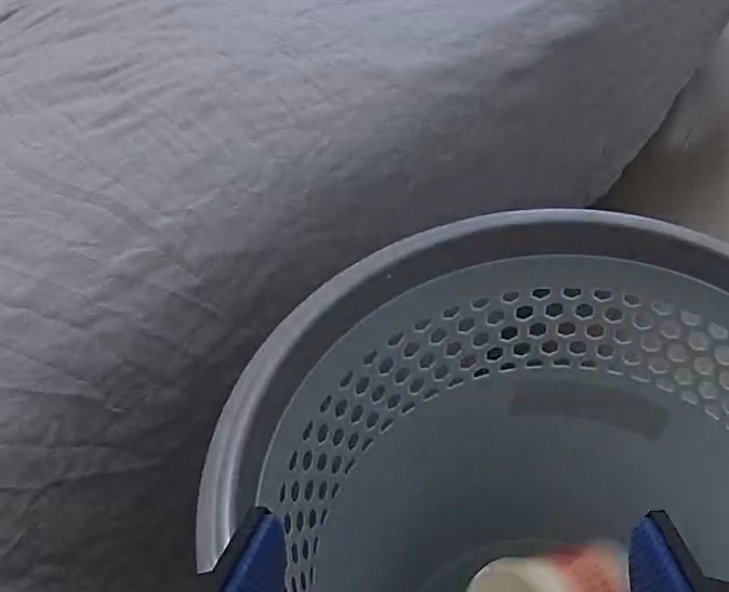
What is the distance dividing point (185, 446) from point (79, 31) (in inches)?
14.38

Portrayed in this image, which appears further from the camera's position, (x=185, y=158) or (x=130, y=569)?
(x=185, y=158)

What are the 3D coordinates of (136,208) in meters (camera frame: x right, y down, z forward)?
(-0.109, -0.042, 0.302)

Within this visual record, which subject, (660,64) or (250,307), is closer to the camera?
(250,307)

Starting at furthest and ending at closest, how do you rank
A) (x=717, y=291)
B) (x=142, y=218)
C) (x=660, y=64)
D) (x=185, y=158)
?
(x=660, y=64)
(x=185, y=158)
(x=142, y=218)
(x=717, y=291)

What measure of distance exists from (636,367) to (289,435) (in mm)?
180

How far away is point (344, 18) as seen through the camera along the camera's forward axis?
43.5 centimetres

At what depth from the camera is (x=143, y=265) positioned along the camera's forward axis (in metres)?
0.284

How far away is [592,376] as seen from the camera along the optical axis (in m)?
0.329

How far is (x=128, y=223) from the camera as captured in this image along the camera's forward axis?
0.295 meters

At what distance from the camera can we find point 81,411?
256 millimetres

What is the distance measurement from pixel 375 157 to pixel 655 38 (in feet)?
1.681

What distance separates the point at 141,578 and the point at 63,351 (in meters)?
0.112

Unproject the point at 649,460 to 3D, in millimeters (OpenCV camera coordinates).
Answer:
(160, 92, 342)

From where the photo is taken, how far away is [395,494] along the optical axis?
0.336 m

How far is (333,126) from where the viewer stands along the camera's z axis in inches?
13.96

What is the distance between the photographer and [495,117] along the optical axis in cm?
43.7

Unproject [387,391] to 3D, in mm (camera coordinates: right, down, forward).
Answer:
(10, 44, 304)

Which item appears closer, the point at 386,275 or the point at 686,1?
the point at 386,275

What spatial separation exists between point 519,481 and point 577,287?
14.7 cm

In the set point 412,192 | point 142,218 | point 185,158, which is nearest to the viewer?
point 142,218

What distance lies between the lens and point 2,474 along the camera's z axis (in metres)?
0.231

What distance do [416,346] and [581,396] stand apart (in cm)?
10.4
